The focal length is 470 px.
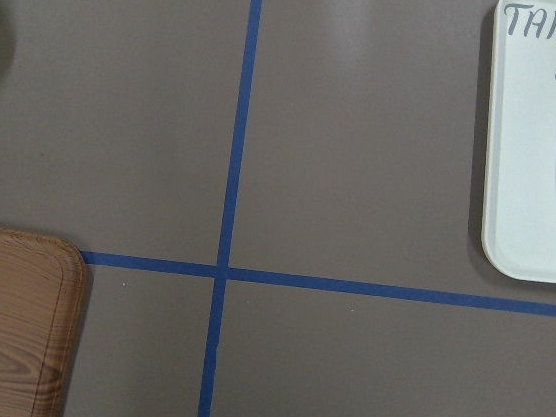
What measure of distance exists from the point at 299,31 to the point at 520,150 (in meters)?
0.222

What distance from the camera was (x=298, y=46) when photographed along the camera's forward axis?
41.9 centimetres

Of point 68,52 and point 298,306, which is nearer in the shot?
point 298,306

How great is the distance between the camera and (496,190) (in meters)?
0.400

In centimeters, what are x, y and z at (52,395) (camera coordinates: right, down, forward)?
(-17.9, 14.9, 36.7)

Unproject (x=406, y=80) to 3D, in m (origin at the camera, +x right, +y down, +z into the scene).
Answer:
(0.115, -0.114, 0.416)

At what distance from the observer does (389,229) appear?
396 mm

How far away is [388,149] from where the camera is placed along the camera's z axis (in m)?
0.407

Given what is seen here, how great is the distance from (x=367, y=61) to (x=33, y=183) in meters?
0.308

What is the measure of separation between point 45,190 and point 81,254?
0.209ft

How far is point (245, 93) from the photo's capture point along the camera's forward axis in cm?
41.2

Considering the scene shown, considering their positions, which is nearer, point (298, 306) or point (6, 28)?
point (298, 306)

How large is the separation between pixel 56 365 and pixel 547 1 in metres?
0.531

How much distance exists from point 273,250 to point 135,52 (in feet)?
0.700

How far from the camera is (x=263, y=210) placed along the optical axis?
39.7 cm

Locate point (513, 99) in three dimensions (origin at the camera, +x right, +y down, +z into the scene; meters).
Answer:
(0.209, -0.097, 0.413)

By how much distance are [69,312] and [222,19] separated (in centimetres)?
28.3

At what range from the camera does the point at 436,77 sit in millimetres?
417

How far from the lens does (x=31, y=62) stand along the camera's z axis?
41.2 centimetres

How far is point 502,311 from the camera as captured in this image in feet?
1.274
